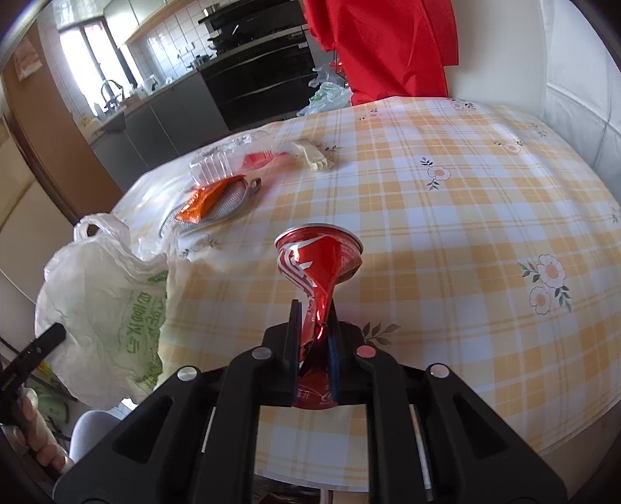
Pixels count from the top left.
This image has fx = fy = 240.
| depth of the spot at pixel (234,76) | 1.473 m. |
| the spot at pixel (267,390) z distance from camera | 0.067 m. |
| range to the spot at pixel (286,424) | 0.138 m. |
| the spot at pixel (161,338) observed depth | 0.213 m. |
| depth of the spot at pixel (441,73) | 0.329 m. |
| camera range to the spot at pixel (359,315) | 0.178 m. |
